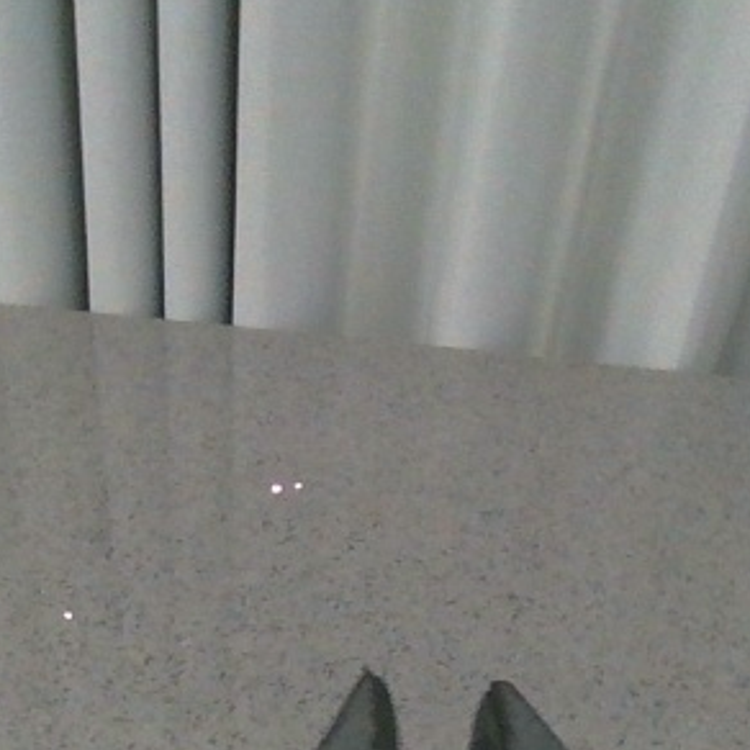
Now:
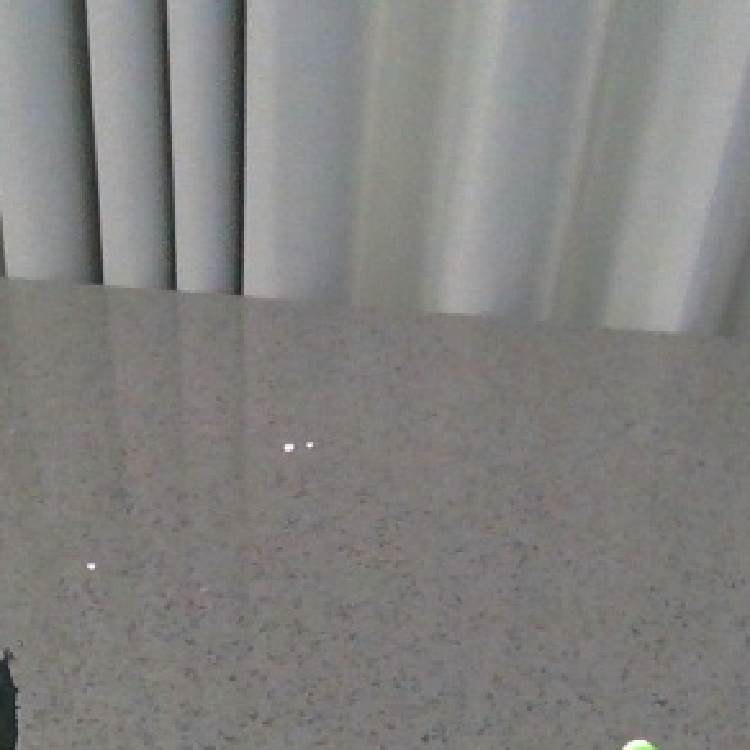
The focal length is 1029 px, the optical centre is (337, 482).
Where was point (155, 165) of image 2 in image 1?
[144, 191]
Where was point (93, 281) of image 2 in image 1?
[79, 307]
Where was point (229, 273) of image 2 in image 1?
[219, 301]
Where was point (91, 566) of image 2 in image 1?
[67, 615]
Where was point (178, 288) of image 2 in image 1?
[166, 317]
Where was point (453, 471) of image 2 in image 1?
[445, 516]
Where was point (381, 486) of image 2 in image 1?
[371, 532]
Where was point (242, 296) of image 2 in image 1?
[232, 326]
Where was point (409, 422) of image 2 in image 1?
[401, 463]
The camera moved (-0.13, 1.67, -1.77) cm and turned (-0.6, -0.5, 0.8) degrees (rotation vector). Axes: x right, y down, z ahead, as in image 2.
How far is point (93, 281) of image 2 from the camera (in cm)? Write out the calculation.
Match in image 1: (79, 307)
Lens distortion: small
With the camera's turn undone = (79, 307) rotated by (0.6, 0.5, -0.8) degrees = (86, 300)
Disparity in y = 300 - 281 = 19 px
Pixels from centre = 300 - 482 = -182 px
Depth = (focal length * move down - pixels from centre * move ahead) / disparity = (1029 * 1.67 - (-182) * (-1.77)) / 19 = (1718.43 - 322.14) / 19 = 1396.29 / 19 = 73.5 cm
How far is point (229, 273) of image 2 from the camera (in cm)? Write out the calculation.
Match in image 1: (219, 301)
Lens distortion: small
With the camera's turn undone = (219, 301) rotated by (0.6, 0.5, -0.8) degrees = (225, 292)
Disparity in y = 292 - 273 = 19 px
Pixels from centre = 292 - 482 = -190 px
Depth = (focal length * move down - pixels from centre * move ahead) / disparity = (1029 * 1.67 - (-190) * (-1.77)) / 19 = (1718.43 - 336.3) / 19 = 1382.13 / 19 = 72.7 cm
